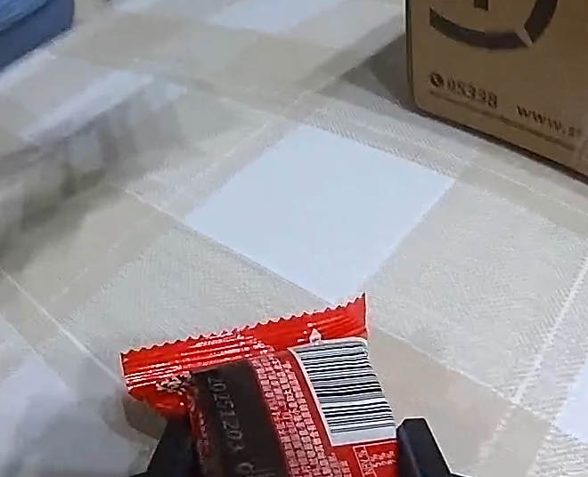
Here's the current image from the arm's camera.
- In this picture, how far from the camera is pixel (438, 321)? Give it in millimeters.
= 177
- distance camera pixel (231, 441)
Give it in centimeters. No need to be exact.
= 11
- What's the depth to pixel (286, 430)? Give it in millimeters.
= 109
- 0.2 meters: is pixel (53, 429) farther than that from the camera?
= no
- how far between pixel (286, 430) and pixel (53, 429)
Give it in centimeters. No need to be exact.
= 10
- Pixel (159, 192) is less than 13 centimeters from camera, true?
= no
